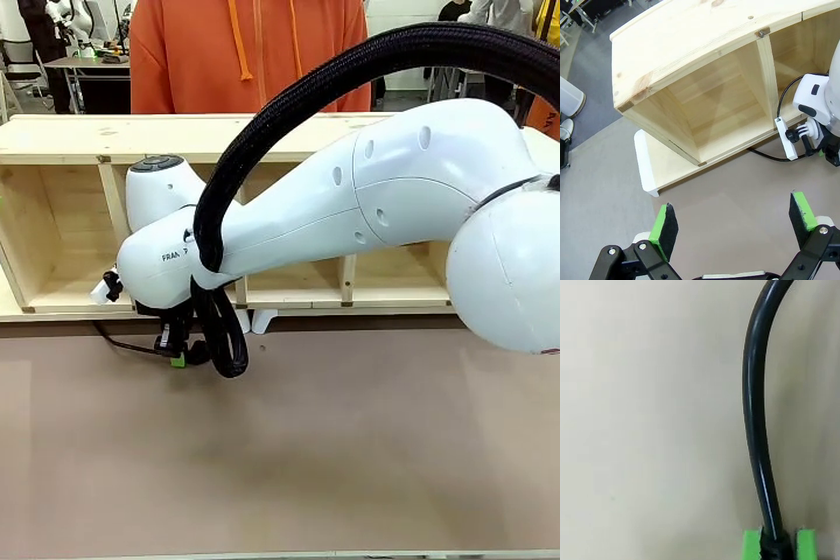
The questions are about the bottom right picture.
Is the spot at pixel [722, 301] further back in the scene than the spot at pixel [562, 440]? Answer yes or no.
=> no
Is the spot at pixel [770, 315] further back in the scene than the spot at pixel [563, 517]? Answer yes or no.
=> no
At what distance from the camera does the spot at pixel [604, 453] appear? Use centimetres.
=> 15.9 cm
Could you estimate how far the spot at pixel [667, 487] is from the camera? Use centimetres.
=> 15.8 cm
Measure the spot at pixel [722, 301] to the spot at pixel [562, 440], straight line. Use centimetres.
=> 9.3 cm
